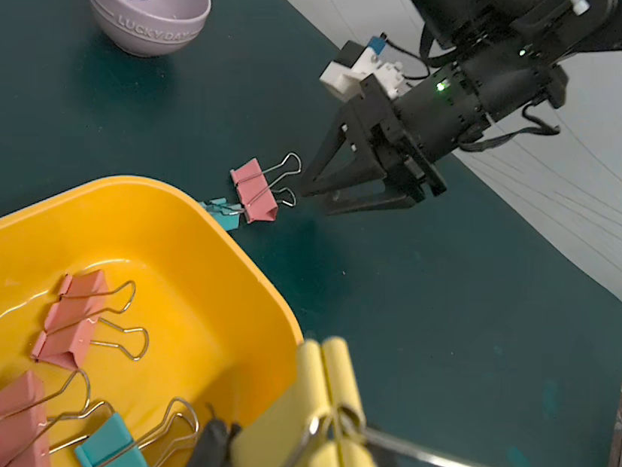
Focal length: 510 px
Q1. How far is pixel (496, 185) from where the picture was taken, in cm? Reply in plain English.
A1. I'd say 69.7 cm.

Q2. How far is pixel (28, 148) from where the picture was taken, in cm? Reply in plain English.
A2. I'd say 35.3 cm.

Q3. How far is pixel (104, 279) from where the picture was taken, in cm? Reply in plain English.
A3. I'd say 30.4 cm.

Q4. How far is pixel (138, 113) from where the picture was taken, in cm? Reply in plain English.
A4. I'd say 42.4 cm.

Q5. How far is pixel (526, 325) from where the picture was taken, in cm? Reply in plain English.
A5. I'd say 50.7 cm.

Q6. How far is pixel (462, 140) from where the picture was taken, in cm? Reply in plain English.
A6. I'd say 35.0 cm.

